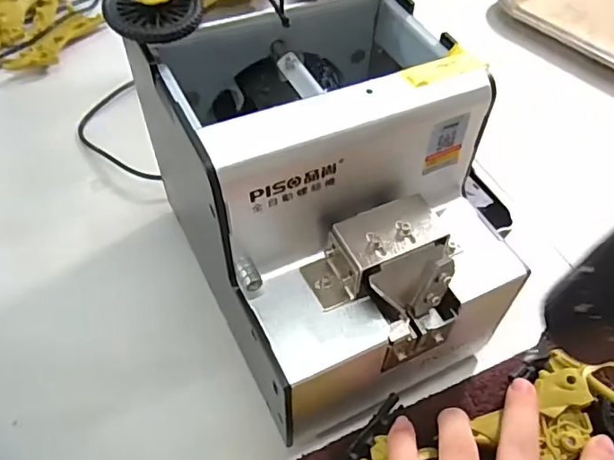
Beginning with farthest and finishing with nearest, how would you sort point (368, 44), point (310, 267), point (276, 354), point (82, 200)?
1. point (82, 200)
2. point (368, 44)
3. point (310, 267)
4. point (276, 354)

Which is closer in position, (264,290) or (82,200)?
(264,290)

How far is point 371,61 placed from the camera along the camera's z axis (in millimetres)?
294

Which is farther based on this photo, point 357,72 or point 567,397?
point 357,72

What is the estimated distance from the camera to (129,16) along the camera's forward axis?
0.738 feet

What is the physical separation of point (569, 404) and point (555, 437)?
0.019 metres

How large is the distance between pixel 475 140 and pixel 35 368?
259 mm

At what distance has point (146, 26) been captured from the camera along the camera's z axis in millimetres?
223

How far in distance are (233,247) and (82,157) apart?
0.210 meters

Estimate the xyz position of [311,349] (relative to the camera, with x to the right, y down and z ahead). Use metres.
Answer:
(0.002, 0.049, 0.216)

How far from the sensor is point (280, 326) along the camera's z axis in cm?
22.2

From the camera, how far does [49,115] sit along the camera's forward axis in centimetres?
41.9

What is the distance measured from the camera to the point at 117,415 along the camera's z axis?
28.3 centimetres

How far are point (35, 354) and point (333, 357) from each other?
0.604ft

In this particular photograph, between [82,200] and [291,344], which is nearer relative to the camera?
[291,344]

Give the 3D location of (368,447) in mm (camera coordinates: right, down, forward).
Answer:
(30, 104, 248)

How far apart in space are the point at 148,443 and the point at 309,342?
0.115 meters

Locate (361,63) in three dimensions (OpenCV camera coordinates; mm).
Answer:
(30, -90, 294)

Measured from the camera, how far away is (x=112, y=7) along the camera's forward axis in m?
0.225

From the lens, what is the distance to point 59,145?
15.73 inches

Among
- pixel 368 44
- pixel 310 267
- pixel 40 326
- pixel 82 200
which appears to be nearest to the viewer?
pixel 310 267

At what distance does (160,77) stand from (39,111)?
0.245m

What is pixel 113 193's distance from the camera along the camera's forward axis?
1.230 feet
